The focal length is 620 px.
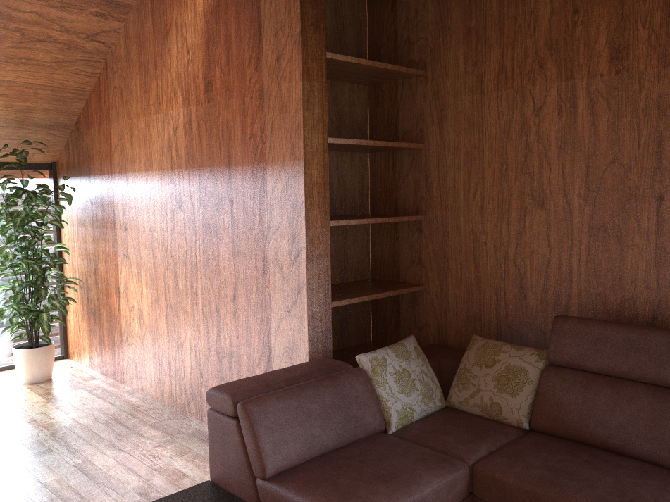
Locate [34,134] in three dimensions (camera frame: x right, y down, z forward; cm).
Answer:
(-214, -83, 453)

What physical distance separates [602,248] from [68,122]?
12.2ft

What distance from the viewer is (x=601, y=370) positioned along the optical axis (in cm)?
243

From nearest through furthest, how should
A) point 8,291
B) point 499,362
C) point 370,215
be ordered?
point 499,362, point 370,215, point 8,291

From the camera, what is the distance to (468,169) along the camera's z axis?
3116 mm

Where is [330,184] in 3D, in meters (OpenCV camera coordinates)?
(-0.03, -0.36, 3.42)

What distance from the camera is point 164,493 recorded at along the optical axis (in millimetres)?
2735

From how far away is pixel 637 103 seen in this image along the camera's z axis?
2494mm

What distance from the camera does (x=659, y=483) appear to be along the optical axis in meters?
2.03

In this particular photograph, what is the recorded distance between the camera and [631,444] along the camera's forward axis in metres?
2.23

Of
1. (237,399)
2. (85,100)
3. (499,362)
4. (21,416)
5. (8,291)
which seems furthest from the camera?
(8,291)

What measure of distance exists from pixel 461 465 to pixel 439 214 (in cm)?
141

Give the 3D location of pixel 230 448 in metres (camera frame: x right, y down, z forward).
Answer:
(-0.38, 0.73, 2.30)

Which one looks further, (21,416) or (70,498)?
(21,416)

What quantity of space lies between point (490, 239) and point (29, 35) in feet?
9.50

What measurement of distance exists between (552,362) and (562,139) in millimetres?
981

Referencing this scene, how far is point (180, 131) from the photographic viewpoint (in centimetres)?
350

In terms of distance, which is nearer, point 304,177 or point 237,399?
point 237,399

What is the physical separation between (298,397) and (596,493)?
1.07 metres

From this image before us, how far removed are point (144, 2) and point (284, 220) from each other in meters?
1.77

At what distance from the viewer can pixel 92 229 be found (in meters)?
4.51

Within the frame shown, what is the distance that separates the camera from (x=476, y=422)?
8.56 ft

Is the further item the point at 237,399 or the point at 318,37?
the point at 318,37
